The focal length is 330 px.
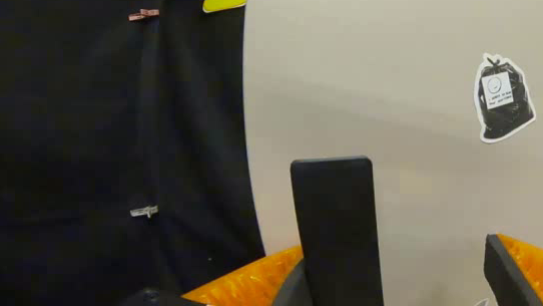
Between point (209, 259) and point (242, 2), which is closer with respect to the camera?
point (242, 2)

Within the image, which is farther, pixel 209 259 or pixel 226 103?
pixel 209 259

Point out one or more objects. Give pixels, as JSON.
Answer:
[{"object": "white shoe cabinet door", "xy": [411, 28]}]

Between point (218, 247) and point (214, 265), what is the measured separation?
9.8 centimetres

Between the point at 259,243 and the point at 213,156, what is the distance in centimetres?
31.2

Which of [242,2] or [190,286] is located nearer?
[242,2]

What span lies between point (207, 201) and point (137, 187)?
0.789ft

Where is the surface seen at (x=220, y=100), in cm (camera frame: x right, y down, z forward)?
(-14.9, -15.9, 92.3)

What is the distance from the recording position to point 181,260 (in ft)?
3.482

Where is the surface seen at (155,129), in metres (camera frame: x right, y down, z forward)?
(-0.392, -0.068, 1.047)

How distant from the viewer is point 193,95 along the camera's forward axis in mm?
969

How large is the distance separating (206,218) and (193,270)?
0.235 meters

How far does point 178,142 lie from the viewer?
3.356ft

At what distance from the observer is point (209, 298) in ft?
0.362

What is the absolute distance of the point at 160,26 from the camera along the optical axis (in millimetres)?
999

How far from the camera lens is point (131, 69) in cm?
97.8

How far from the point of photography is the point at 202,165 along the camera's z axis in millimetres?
990

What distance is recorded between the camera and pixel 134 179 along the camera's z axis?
3.245ft
